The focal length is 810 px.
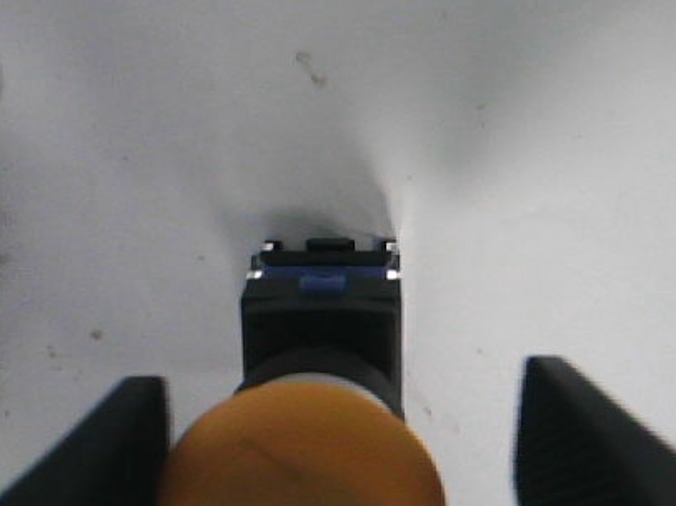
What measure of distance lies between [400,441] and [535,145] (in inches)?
3.54

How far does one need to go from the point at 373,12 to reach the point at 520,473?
0.324ft

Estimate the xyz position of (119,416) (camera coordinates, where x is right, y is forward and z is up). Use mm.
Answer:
(-26, 102, -20)

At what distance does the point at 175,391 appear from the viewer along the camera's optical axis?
19.8cm

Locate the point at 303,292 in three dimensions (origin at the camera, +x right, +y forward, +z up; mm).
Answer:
(-6, 148, -7)

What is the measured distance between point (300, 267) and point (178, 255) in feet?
0.14

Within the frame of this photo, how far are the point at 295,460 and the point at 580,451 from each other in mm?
36

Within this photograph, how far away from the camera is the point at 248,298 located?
0.484 ft

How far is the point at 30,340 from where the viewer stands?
195 mm

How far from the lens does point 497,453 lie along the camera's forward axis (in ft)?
0.65

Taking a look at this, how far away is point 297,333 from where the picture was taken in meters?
0.15

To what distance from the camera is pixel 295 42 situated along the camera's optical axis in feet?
0.56

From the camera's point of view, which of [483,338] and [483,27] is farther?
[483,338]

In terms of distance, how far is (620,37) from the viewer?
167 mm

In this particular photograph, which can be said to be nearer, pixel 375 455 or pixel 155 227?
pixel 375 455

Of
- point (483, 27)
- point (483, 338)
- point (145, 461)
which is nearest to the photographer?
point (145, 461)

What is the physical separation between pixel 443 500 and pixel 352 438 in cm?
1.7

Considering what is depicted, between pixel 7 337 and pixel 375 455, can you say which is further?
pixel 7 337

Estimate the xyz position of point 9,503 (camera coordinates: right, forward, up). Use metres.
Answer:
(-0.032, 0.084, -0.024)

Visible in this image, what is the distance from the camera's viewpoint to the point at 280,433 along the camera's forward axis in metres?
0.11

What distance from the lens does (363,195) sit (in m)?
0.18

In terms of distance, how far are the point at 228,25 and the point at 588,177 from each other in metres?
0.08

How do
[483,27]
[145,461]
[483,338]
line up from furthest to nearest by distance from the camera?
[483,338] > [483,27] > [145,461]
